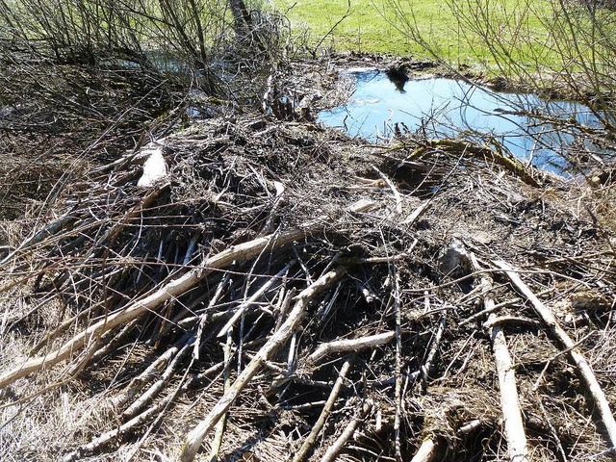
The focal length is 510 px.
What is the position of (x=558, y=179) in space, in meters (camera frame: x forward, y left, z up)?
(6.27, -3.08, 0.63)

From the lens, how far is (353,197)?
4738 mm

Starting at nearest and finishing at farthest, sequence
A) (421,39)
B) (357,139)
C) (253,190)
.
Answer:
(253,190) < (421,39) < (357,139)

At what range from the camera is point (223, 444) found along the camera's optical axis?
2965mm

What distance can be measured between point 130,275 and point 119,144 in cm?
221

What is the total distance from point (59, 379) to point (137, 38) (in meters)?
6.53

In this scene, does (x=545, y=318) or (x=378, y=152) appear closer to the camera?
(x=545, y=318)

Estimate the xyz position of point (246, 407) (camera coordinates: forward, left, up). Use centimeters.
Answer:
(319, 38, -110)

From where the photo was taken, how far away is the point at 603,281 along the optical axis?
11.6ft

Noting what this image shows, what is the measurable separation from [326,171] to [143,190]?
6.06ft

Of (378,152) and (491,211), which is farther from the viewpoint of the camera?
(378,152)

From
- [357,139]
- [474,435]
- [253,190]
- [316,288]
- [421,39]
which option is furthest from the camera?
[357,139]

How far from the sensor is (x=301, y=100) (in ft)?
31.0

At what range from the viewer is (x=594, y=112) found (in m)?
5.07

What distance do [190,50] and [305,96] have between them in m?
2.39

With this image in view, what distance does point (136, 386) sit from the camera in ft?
10.6

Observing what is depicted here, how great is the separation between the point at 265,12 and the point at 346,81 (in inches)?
98.1

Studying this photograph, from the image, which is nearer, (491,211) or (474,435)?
(474,435)

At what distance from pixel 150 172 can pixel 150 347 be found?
154 cm

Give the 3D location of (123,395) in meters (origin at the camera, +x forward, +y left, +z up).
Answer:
(3.19, 1.15, -1.02)

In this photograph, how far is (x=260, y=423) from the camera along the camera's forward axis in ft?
10.3

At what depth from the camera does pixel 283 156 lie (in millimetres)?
4988

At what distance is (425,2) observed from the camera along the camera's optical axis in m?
14.6
